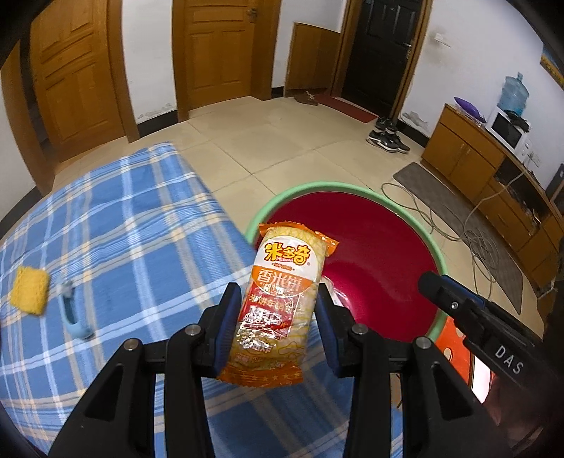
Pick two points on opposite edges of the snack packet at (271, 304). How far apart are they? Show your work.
Actual span ≈ 3.5 cm
Endpoints: (244, 297), (312, 315)
Span in the image = √((312 - 244)² + (315 - 297)²) = 70 px
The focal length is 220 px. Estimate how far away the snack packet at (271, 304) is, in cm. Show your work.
Depth = focal length · actual span / span in the image = 220 · 3.5 / 70 = 11.0 cm
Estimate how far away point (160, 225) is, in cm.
19.6
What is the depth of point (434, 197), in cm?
120.1
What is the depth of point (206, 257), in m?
0.183
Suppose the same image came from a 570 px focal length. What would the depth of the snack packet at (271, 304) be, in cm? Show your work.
Depth = focal length · actual span / span in the image = 570 · 3.5 / 70 = 28.5 cm
